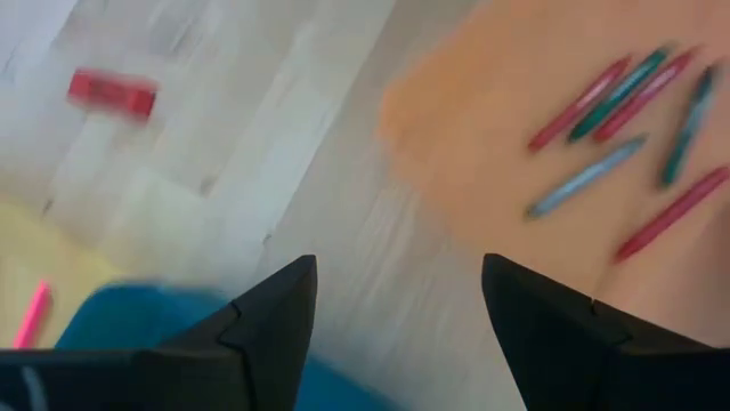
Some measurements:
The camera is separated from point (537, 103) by 0.232 meters.
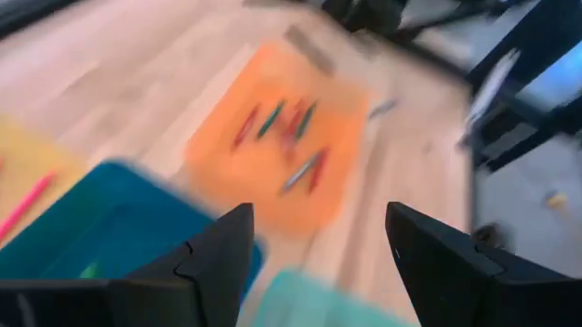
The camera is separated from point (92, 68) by 0.425 meters.
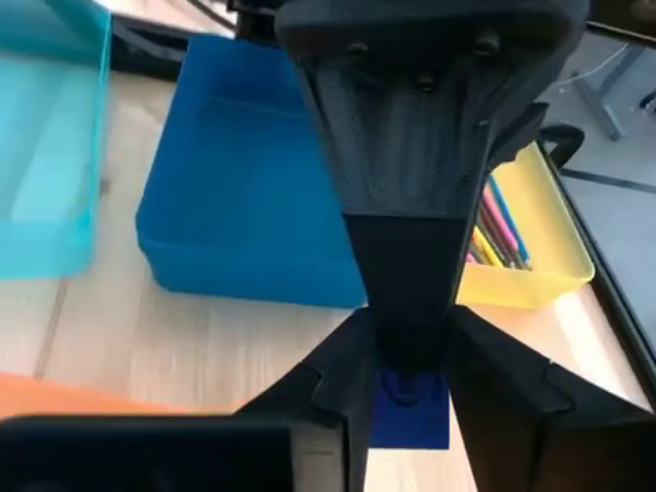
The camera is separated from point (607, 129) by 2.699 meters.
